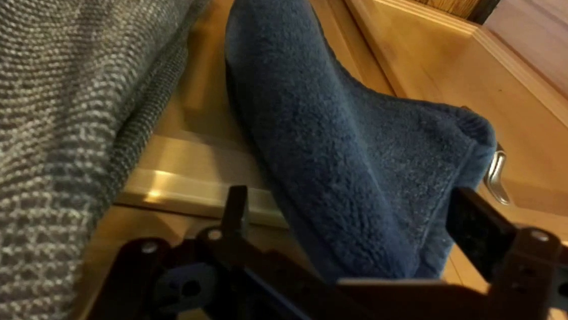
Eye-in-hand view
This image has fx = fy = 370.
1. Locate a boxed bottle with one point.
I don't see any boxed bottle in this image.
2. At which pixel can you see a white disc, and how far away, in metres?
This photo doesn't show any white disc.
3. In this picture, how far from the camera is the grey knit towel at (30,163)?
The z-distance from the camera to the grey knit towel at (30,163) is 0.101 metres.
4. the depth at the surface at (243,68)?
The surface at (243,68) is at a depth of 0.213 metres.
